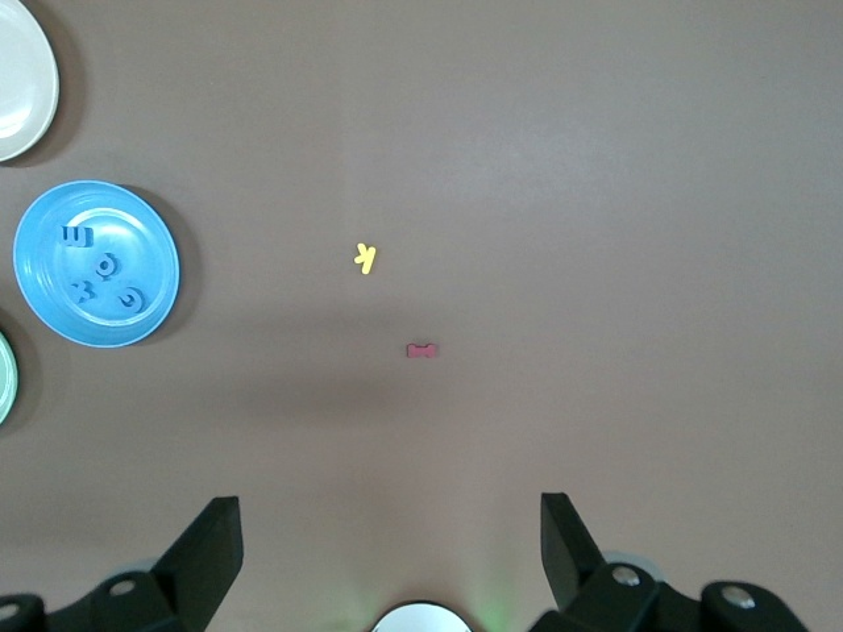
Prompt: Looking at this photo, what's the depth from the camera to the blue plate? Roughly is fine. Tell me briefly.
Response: Around 607 mm.

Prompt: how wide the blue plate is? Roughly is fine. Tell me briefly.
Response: Around 195 mm across.

